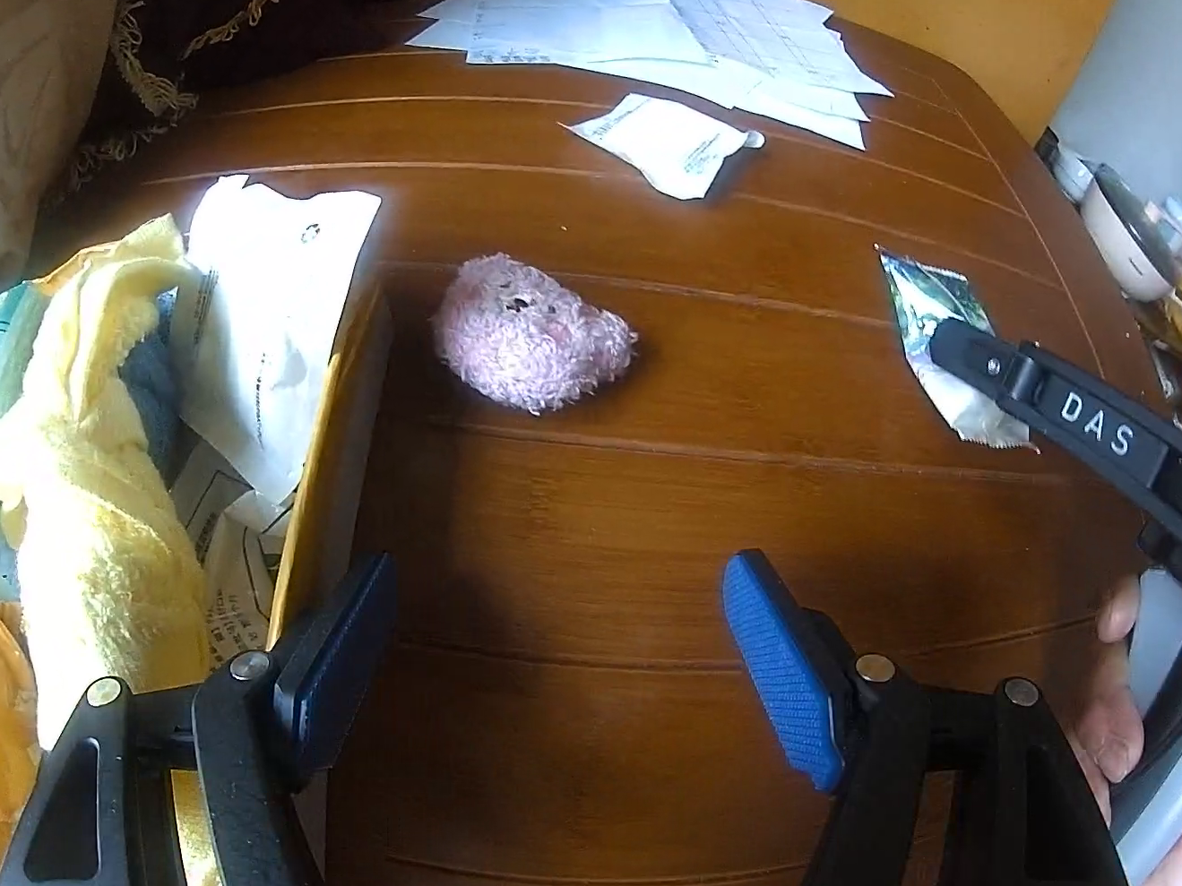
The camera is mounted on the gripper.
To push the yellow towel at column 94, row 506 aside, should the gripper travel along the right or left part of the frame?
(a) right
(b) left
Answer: b
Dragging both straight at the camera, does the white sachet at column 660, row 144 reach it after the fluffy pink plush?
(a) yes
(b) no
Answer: a
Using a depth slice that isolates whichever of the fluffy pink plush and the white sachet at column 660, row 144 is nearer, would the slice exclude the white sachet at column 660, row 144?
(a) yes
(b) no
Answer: a
